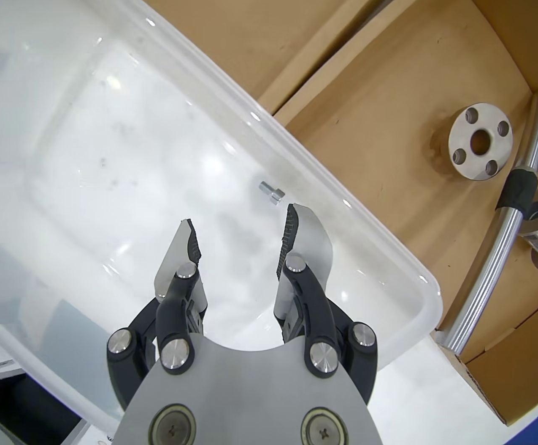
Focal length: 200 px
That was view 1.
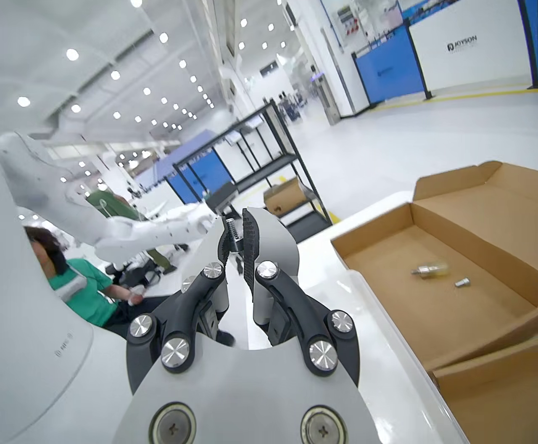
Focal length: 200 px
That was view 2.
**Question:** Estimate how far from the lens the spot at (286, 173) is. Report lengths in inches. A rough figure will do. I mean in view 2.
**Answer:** Looks like 108 inches.

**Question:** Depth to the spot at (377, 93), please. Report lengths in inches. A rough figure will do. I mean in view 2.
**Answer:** The depth is 137 inches.

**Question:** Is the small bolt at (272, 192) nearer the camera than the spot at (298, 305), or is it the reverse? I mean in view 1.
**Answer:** The spot at (298, 305), I think.

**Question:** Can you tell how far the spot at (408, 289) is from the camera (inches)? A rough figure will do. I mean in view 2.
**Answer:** Looks like 14 inches.

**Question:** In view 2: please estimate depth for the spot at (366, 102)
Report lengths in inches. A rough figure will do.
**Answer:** Looks like 144 inches.

